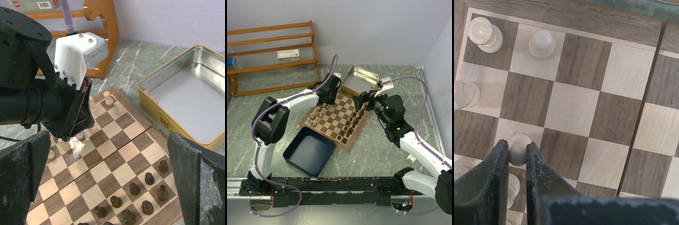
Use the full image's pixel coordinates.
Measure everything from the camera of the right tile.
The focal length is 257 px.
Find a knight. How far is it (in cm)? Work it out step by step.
Pixel: (457, 95)
Opposite edges: (459, 81), (459, 108)
Size in the image = 108 - 81 = 27 px
True size ~ 1.5 cm
Depth = focal length * true size / size in the image = 257 * 1.5 / 27 = 14.3 cm
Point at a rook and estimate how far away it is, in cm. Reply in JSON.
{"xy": [483, 31], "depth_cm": 13.2}
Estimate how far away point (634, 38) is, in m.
0.159
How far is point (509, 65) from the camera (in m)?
0.164
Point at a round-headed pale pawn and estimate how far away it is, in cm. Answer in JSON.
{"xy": [518, 149], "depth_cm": 15.0}
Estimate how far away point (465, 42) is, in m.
0.163
